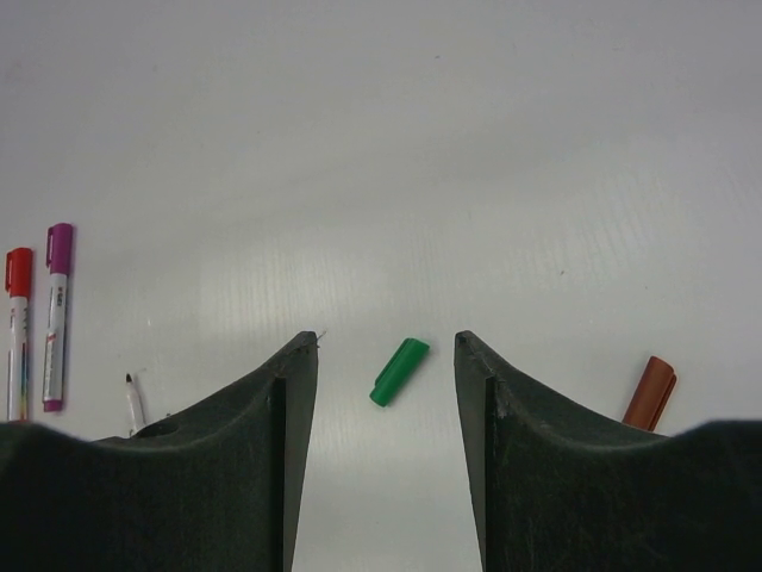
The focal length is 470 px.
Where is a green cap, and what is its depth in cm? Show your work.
Pixel: (413, 350)
Edges: (375, 402), (420, 341)
Span in the image = √((420 - 375)² + (402 - 341)²) = 76 px
Real span ≈ 4.1 cm
Depth = focal length · real span / span in the image = 470 · 4.1 / 76 = 25.4 cm
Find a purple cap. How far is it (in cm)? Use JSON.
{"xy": [62, 232], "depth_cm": 35.1}
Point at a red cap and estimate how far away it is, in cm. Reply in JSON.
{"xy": [19, 256], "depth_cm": 35.6}
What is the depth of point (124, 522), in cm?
4.8
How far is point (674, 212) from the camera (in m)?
0.237
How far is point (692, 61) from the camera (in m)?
0.253
